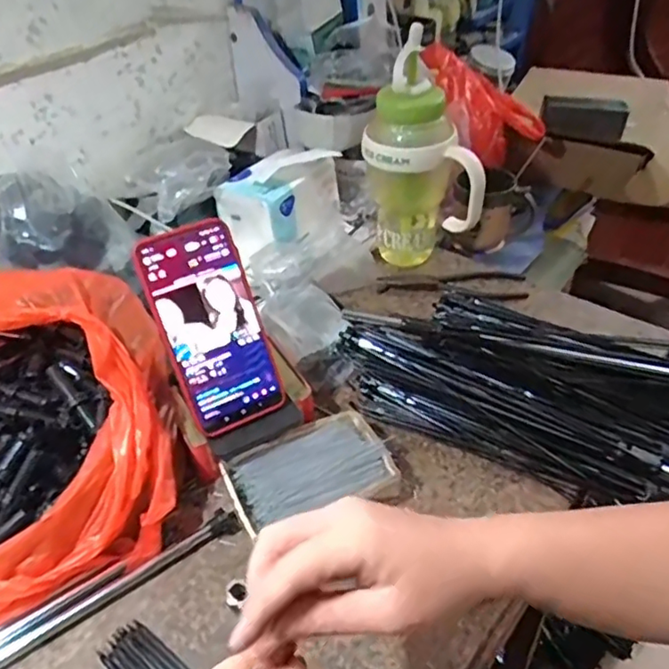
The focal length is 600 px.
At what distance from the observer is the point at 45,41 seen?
66.6cm

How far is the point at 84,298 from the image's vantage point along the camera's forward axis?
0.529m

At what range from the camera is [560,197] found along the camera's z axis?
1.031m

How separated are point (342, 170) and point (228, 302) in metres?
0.460

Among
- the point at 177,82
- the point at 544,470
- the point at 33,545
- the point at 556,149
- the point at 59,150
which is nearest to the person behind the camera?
the point at 33,545

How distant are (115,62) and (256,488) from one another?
0.571m

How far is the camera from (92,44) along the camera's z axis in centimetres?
70.5

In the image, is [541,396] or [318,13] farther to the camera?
[318,13]

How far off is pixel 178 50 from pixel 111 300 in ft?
1.446

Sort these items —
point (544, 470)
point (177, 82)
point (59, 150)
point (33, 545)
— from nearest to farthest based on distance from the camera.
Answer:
1. point (33, 545)
2. point (544, 470)
3. point (59, 150)
4. point (177, 82)

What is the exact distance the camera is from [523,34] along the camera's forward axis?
127.1 centimetres

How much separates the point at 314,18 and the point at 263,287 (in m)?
0.446

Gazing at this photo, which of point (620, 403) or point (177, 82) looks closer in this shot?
point (620, 403)

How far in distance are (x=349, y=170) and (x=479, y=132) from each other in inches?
9.19

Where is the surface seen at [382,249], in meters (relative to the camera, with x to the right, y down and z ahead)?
(0.064, -0.112, 0.790)

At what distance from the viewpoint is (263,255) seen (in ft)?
2.197

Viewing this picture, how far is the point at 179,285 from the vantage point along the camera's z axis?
1.528ft

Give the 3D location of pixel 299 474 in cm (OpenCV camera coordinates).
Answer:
(-2.9, 11.4, 48.7)

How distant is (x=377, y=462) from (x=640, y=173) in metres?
0.771

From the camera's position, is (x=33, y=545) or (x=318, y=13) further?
(x=318, y=13)

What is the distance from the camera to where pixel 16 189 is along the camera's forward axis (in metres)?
0.635

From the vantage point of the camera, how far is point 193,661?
412 millimetres

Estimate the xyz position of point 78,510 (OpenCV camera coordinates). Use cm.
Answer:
(-18.5, 12.7, 43.2)
